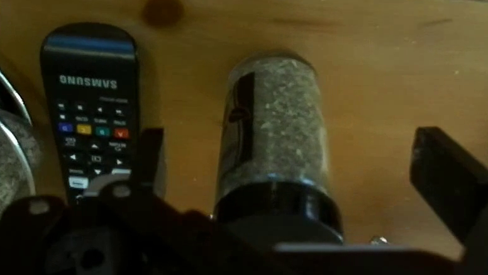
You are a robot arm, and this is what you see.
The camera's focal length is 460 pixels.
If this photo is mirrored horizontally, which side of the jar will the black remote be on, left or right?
right
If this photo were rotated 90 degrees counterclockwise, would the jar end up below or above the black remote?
above
